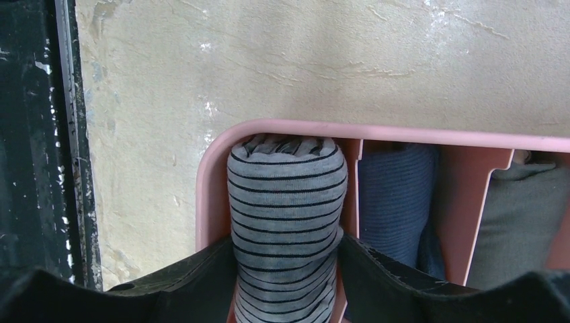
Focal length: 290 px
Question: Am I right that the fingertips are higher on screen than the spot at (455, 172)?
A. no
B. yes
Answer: A. no

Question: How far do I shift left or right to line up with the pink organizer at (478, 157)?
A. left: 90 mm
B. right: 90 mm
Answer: B. right: 90 mm

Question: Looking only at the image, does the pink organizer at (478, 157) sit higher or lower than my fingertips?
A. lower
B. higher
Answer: B. higher

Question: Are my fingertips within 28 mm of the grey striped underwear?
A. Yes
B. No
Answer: B. No

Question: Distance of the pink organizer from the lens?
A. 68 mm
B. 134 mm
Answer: B. 134 mm

